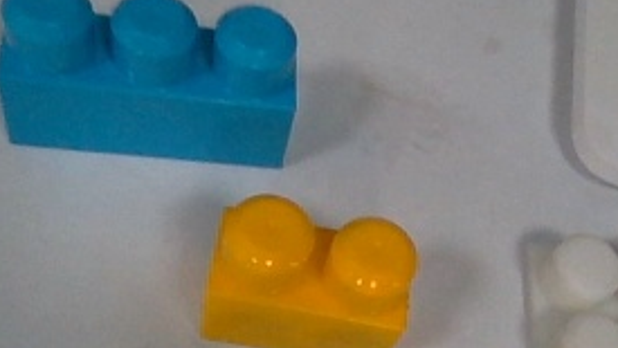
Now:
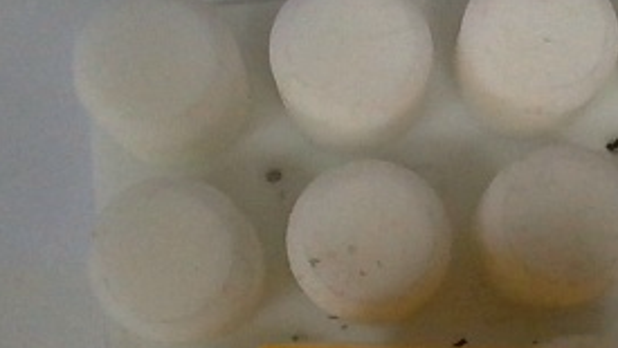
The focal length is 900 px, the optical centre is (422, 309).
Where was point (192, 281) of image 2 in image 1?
out of view
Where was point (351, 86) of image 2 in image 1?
out of view
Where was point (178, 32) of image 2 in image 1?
[601, 253]
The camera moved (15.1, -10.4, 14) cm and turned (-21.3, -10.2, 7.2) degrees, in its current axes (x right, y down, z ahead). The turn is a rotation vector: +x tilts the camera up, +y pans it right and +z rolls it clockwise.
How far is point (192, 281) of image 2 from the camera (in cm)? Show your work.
In image 1: out of view, so can't triangulate
Depth ≈ 14.3 cm
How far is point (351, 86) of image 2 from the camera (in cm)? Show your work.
In image 1: out of view, so can't triangulate
Depth ≈ 14.6 cm
